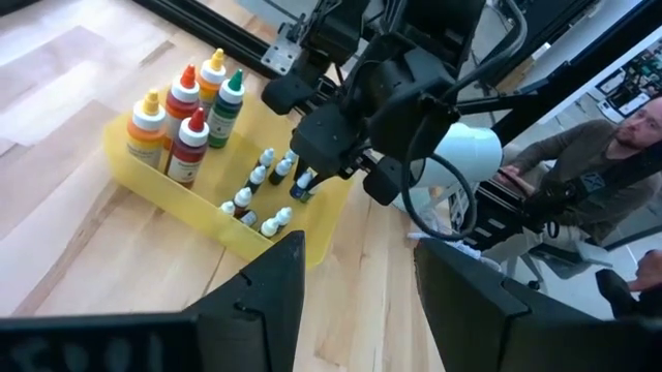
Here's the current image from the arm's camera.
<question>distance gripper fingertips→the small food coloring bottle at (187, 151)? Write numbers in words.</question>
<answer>Twenty-nine centimetres</answer>
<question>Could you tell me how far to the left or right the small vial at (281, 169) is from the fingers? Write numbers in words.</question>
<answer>Left: eight centimetres</answer>
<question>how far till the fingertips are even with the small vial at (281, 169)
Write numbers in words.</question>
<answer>Thirty-four centimetres</answer>
